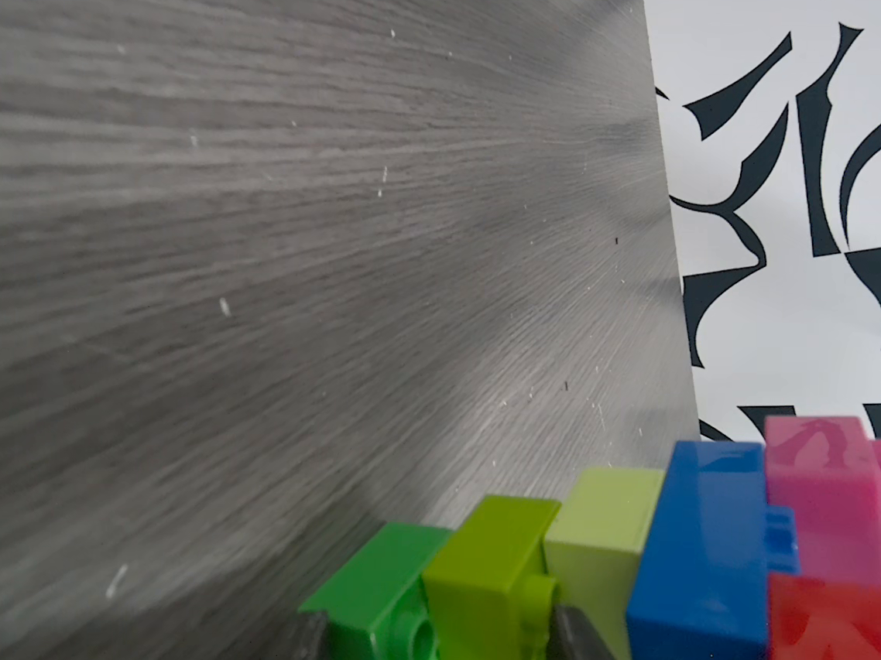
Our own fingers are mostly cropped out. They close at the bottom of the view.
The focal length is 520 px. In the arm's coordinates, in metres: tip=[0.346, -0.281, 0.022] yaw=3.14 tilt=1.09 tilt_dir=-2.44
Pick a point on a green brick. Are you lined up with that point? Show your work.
Green brick: at (383, 648)
Going straight down, the gripper lands at: (420, 643)
Gap right in the image ≈ -0.018 m
Gap up in the image ≈ 0.006 m
Image right, in the arm's axes = (cos(yaw), sin(yaw)) = (cos(3.14), sin(3.14)) = (-1.000, 0.002)
Image up, in the arm's axes = (-sin(yaw), cos(yaw)) = (-0.002, -1.000)
Move = gap right · image right + gap up · image up = -0.018 · (-1.000, 0.002) + 0.006 · (-0.002, -1.000) = (0.018, -0.006) m
Goal = tip + move = (0.346, -0.281) + (0.018, -0.006) = (0.364, -0.287) m
Distance to move = √(0.018² + (-0.006)²) = 0.019 m
Lined up (within 0.02 m)? 0.019 < 0.02, so yes
